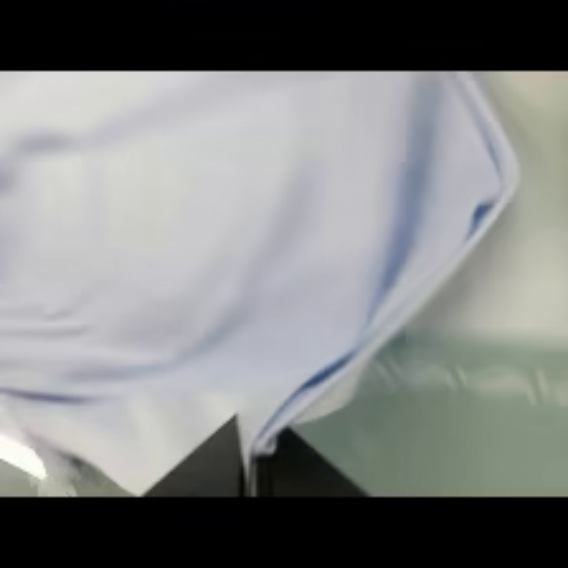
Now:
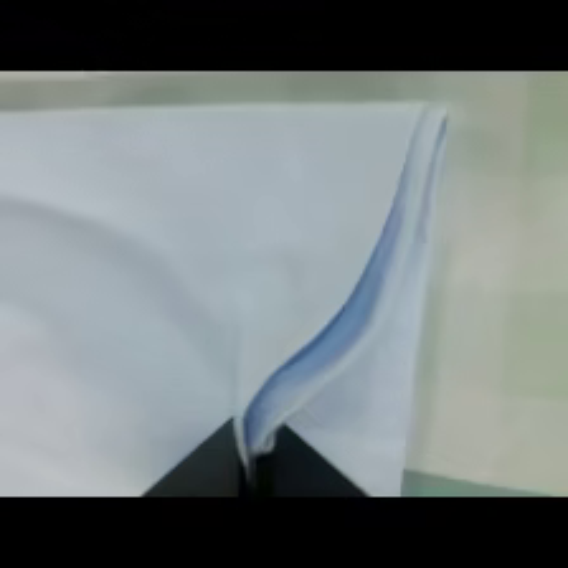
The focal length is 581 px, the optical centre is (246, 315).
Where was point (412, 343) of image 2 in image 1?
out of view
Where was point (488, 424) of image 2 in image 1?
out of view
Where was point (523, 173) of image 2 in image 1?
out of view
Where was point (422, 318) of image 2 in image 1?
out of view
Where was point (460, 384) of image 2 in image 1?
out of view
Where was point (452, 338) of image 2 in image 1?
out of view
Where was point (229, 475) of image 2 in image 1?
on the gripper
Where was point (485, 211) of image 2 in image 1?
out of view
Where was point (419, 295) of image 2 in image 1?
out of view
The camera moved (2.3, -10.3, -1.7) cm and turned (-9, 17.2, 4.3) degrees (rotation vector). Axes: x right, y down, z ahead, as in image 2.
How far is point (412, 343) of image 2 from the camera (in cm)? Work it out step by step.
Match in image 1: out of view, so can't triangulate
Depth ≈ 22.1 cm
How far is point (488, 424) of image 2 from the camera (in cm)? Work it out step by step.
Match in image 1: out of view, so can't triangulate
Depth ≈ 21.7 cm
